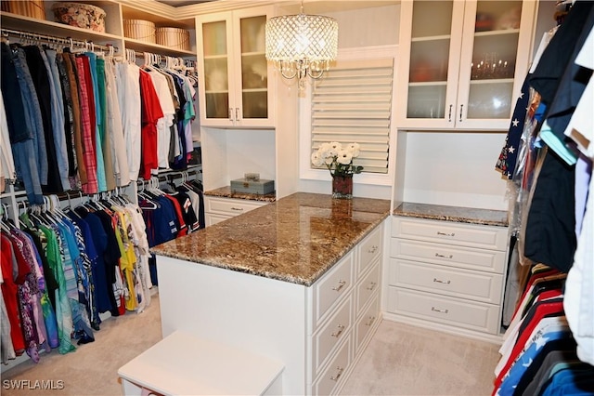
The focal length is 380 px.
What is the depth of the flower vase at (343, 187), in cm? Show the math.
Edges: (342, 175), (342, 198)
True size ≈ 19.4 cm
Size in pixels = 198 - 175 = 23 px
Depth = focal length × true size / size in pixels = 380 × 19.4 / 23 = 320.5 cm
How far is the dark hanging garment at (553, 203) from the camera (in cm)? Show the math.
Edges: (560, 158), (543, 264)
True size ≈ 28.8 cm
Size in pixels = √((560 - 543)² + (264 - 158)²) = 107 px
Depth = focal length × true size / size in pixels = 380 × 28.8 / 107 = 102.3 cm
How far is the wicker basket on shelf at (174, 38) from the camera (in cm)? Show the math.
Edges: (156, 36), (189, 40)
True size ≈ 31.3 cm
Size in pixels = √((189 - 156)² + (40 - 36)²) = 33 px
Depth = focal length × true size / size in pixels = 380 × 31.3 / 33 = 360.4 cm
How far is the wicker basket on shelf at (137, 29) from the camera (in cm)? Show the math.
Edges: (123, 27), (155, 33)
True size ≈ 27.8 cm
Size in pixels = √((155 - 123)² + (33 - 27)²) = 33 px
Depth = focal length × true size / size in pixels = 380 × 27.8 / 33 = 320.1 cm
